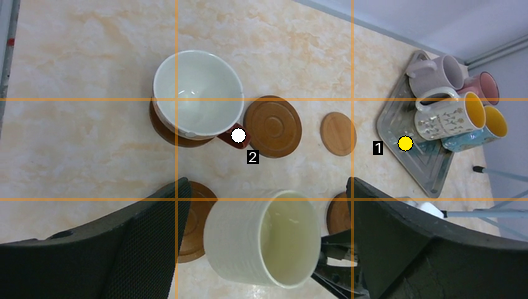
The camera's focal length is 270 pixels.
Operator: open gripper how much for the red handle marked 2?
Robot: 0.034 meters
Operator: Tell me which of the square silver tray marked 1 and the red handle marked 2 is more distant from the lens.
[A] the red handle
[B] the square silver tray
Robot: B
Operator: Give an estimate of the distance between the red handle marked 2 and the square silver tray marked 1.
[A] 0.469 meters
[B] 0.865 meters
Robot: A
